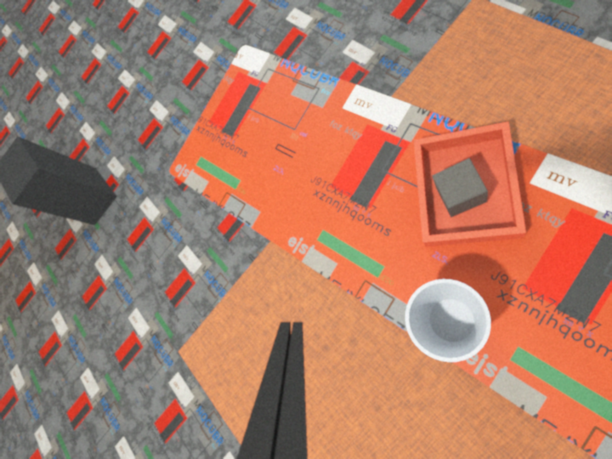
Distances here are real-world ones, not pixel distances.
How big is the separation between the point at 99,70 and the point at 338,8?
1520mm

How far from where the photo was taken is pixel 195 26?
2042 mm

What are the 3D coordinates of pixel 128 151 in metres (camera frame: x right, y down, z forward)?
(-0.940, -0.412, 2.036)

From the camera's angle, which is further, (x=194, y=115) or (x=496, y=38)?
(x=194, y=115)

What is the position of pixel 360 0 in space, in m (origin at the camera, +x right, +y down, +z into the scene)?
(0.235, -0.982, 1.646)

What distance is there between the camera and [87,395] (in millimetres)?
1775

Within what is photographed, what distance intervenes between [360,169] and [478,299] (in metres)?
0.23

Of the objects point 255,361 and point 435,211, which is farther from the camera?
point 255,361

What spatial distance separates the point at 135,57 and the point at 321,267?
2.22m

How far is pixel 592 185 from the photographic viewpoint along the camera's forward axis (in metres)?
0.40

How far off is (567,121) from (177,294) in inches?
62.50

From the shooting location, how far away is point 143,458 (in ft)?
5.18

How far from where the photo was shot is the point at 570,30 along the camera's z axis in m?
1.27

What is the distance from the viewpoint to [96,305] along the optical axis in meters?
1.88

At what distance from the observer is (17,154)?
1716mm

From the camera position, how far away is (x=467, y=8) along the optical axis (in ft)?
1.63

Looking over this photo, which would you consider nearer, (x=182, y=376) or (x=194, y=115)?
(x=182, y=376)
